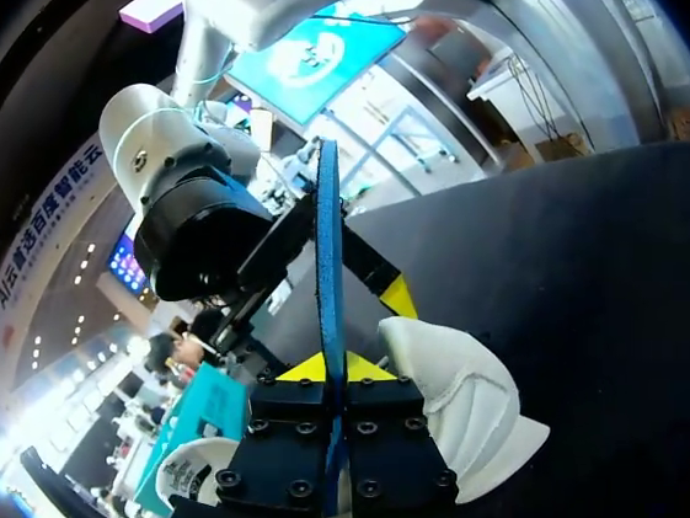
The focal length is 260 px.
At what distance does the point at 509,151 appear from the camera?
1.557 metres

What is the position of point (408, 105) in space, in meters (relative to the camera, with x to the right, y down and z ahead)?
(0.604, -1.420, 2.064)

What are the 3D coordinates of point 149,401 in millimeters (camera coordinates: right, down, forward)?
(-3951, 2958, 3583)

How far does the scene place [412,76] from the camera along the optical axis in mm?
1443

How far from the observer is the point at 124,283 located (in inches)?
188.07

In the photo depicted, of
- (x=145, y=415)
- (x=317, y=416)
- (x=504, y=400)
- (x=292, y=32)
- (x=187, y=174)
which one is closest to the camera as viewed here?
(x=317, y=416)

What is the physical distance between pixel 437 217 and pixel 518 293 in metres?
0.242

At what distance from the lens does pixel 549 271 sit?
173 millimetres

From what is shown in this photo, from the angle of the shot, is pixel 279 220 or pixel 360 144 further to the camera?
pixel 360 144

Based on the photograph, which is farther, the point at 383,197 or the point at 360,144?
the point at 383,197

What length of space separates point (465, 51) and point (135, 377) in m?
7.400

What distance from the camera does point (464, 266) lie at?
0.281m

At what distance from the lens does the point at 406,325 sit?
0.105 m

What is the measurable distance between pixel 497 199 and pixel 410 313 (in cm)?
24.3

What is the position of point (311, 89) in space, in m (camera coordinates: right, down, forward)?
(-0.183, -0.966, 1.249)

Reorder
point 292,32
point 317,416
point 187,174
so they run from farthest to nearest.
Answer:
point 292,32 > point 187,174 > point 317,416

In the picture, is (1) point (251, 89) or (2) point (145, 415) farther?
(2) point (145, 415)

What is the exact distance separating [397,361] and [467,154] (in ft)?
7.016

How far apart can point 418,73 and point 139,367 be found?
6876mm

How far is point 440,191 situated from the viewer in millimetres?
463

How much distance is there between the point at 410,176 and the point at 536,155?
246.2 cm

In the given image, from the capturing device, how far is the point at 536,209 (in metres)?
0.223

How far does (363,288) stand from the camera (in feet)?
1.552
